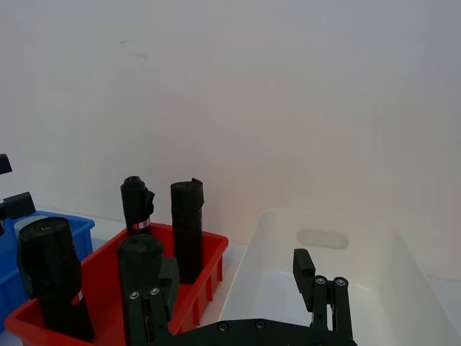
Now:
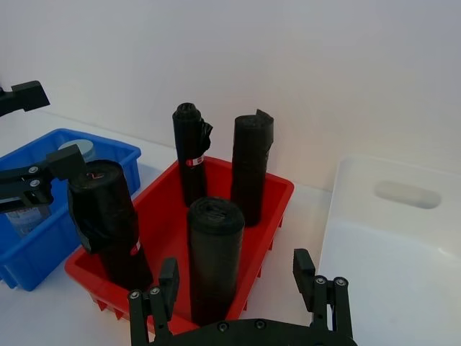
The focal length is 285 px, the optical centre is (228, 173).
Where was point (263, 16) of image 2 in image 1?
[194, 110]
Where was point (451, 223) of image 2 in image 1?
[360, 259]
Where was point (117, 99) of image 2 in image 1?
[76, 182]
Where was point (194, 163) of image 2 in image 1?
[140, 226]
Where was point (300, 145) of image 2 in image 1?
[236, 209]
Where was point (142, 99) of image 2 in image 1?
[99, 180]
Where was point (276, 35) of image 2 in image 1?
[204, 123]
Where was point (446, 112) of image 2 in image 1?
[336, 170]
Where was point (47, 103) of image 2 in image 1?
[10, 170]
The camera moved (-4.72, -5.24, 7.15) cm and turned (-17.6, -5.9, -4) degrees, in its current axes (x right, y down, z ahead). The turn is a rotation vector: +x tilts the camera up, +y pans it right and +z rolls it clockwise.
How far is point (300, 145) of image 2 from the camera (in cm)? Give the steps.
In image 1: (236, 209)
Lens distortion: small
Corrected for the turn = (236, 209) rotated by (17.6, 5.9, 4) degrees = (266, 122)
Shift in x = 266 - 300 = -34 px
Pixels from centre = 266 - 228 = 38 px
Depth = (focal length · move right - pixels from centre · move ahead) / shift = (285 · (-4.72) - 38 · 7.15) / (-34) = (-1345.2 - 271.7) / (-34) = -1616.9 / (-34) = 47.6 cm
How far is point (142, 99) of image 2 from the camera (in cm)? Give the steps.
In image 1: (99, 180)
Lens distortion: small
Corrected for the turn = (99, 180) rotated by (17.6, 5.9, 4) degrees = (131, 84)
Shift in y = 84 - 99 = -15 px
Pixels from centre = 84 - 173 = -89 px
Depth = (focal length · move down - pixels from centre · move ahead) / shift = (285 · (-5.24) - (-89) · 7.15) / (-15) = (-1493.4 - (-636.35)) / (-15) = -857.05 / (-15) = 57.1 cm
